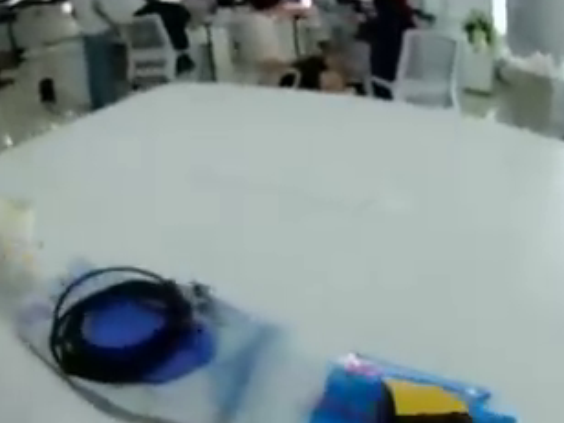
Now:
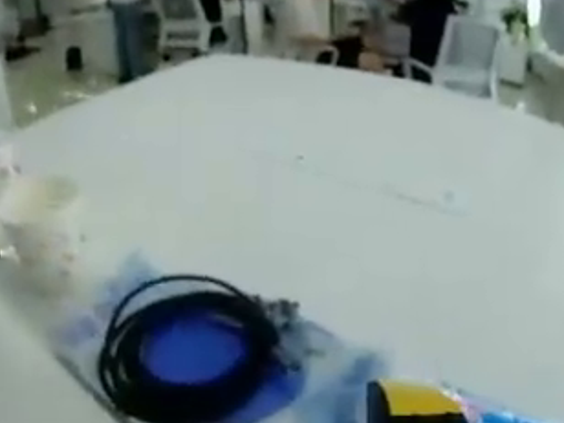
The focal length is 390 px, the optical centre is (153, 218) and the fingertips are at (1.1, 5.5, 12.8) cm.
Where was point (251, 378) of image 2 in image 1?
[168, 343]
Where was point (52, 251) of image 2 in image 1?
[14, 255]
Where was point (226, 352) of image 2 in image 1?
[149, 324]
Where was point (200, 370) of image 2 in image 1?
[128, 339]
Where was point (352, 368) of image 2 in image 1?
[254, 336]
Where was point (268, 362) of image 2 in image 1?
[181, 330]
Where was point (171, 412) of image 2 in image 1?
[106, 372]
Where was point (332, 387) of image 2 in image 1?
[237, 351]
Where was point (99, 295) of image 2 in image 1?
[52, 288]
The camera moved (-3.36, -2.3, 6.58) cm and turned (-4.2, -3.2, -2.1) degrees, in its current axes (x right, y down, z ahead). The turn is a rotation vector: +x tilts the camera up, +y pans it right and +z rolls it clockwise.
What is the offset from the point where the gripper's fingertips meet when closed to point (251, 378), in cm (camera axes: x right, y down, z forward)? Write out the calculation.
Same point in image 1: (168, 343)
Lens distortion: too large to triangulate
Depth ≈ 20.9 cm
Right of the camera ≈ 5.8 cm
Down from the camera ≈ 9.3 cm
Offset = (right, down, depth) − fingertips = (5.8, 9.3, 20.9) − (1.1, 5.5, 12.8) = (4.7, 3.8, 8.1) cm
Would the fingertips close on that exact spot? no
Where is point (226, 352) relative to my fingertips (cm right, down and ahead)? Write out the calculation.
Same point in image 1: (149, 324)
Lens distortion: small
With the camera's turn undone = (149, 324) rotated by (4.2, 3.2, 2.1) degrees = (167, 294)
Parallax in x = 167 − 226 = -59 px
Pixels from centre = 167 − 153 = 14 px
Depth = (focal length × move right − pixels from centre × move ahead) ÷ parallax = (390 × (-3.36) − 14 × 6.58) ÷ (-59) = (-1310.4 − 92.12) ÷ (-59) = -1402.52 ÷ (-59) = 23.8 cm
Right of the camera ≈ 4.7 cm
Down from the camera ≈ 8.6 cm
Offset = (right, down, depth) − fingertips = (4.7, 8.6, 23.8) − (1.1, 5.5, 12.8) = (3.6, 3.1, 11.0) cm
Would the fingertips close on that exact spot? no
